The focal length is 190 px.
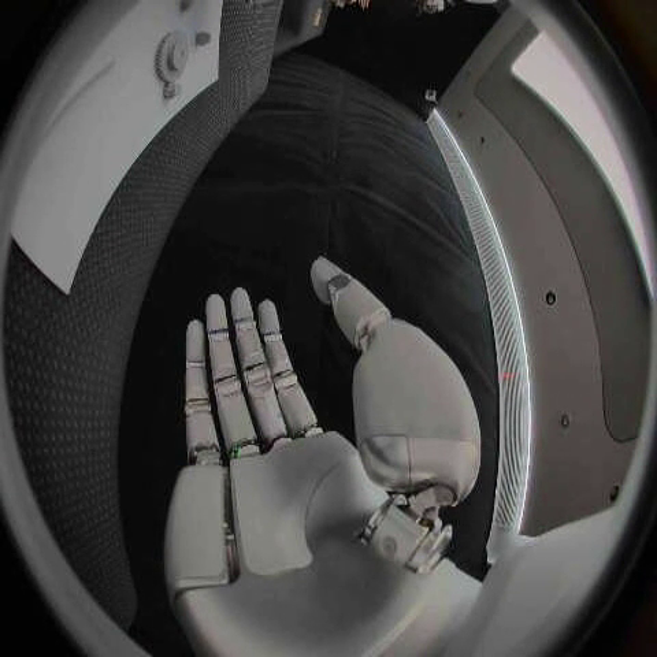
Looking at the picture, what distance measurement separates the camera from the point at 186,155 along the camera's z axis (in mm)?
219

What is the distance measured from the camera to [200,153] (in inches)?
10.26

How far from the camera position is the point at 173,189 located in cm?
21.6
